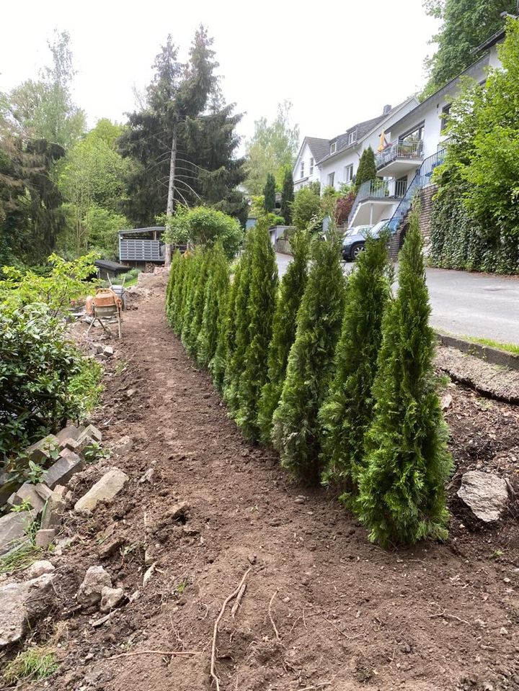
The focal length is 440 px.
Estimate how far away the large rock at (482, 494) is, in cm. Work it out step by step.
Edges: (456, 494), (508, 494)
True span ≈ 28.0 cm
Apparent span = 508 - 456 = 52 px
Depth = focal length × true span / apparent span = 440 × 28.0 / 52 = 236.9 cm
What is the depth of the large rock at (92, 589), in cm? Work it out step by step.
Edges: (105, 570), (79, 604)
True span ≈ 24.2 cm
Apparent span = √((105 - 79)² + (604 - 570)²) = 43 px
Depth = focal length × true span / apparent span = 440 × 24.2 / 43 = 247.6 cm
